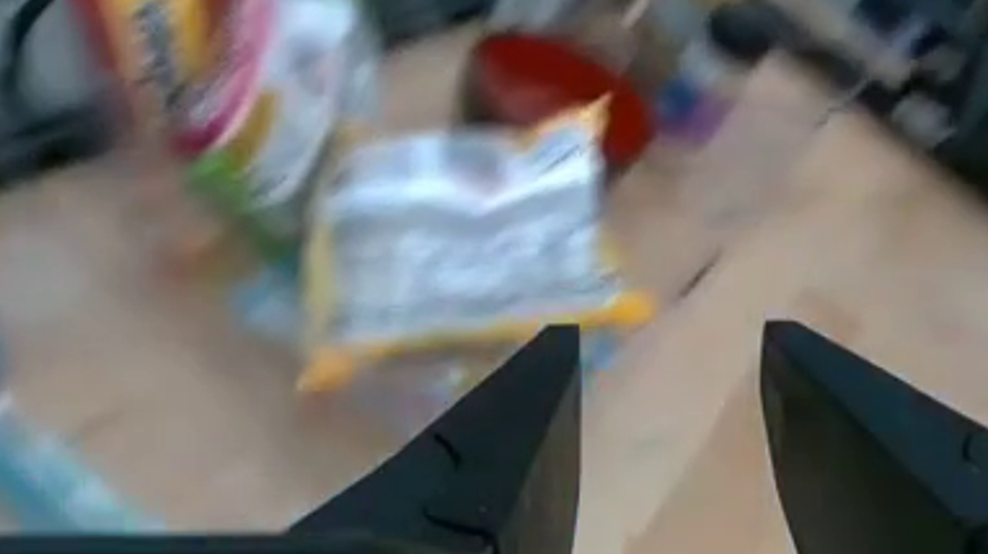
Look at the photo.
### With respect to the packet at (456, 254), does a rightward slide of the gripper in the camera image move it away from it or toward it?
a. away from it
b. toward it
a

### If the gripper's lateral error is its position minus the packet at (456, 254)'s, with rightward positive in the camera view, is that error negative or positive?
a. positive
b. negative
a

